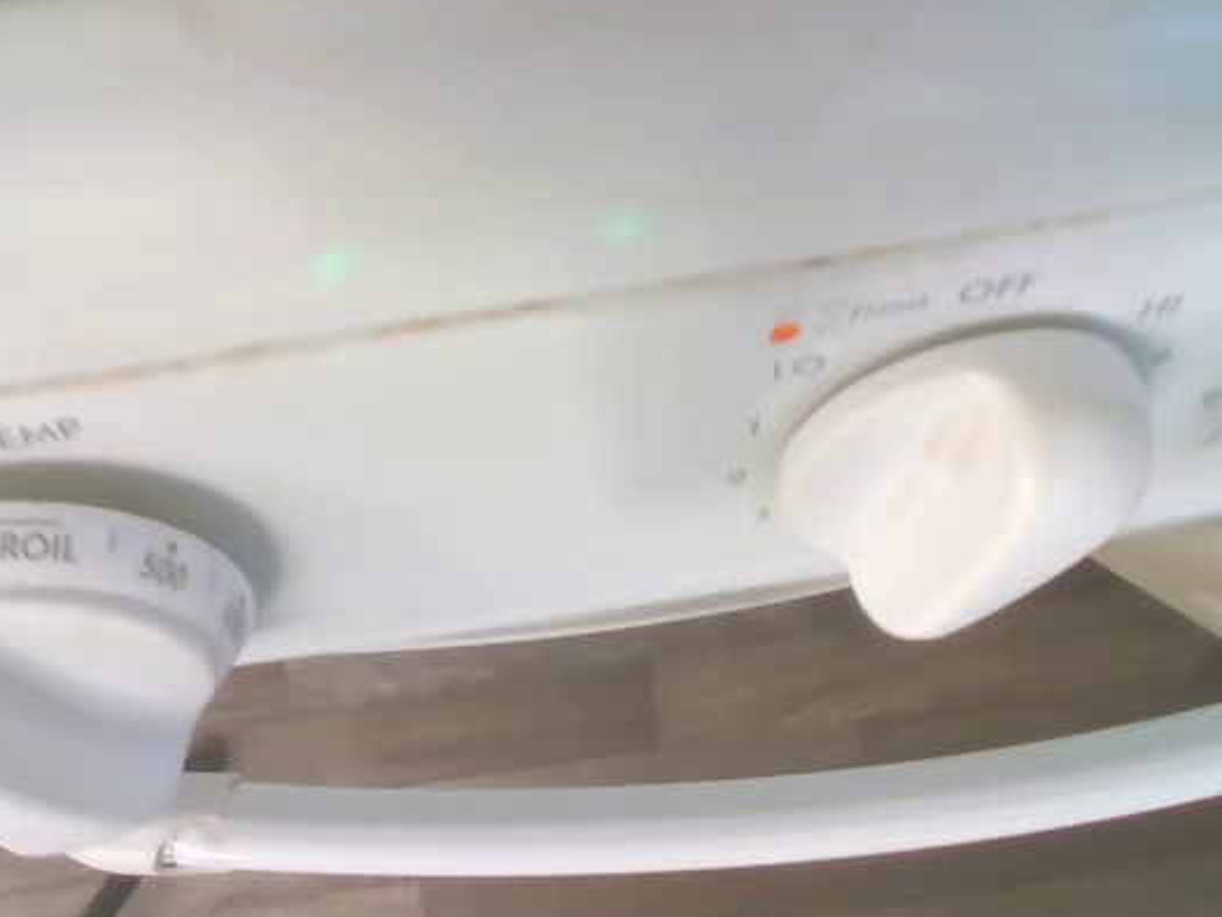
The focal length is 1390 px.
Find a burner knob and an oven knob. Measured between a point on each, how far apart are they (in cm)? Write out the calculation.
Burner knob: pixel (959, 474), depth ≈ 18.0 cm
Oven knob: pixel (1, 670), depth ≈ 17.4 cm
Gap in the image plane ≈ 12.3 cm
Depth gap = 18.0 - 17.4 = 0.6 cm
Straight-line distance = sqrt(gap in the image plane^2 + depth gap^2) = sqrt(12.3^2 + 0.6^2) = 12.3 cm
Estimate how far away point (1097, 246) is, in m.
0.171
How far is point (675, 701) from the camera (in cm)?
107.1
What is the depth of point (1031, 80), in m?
0.150
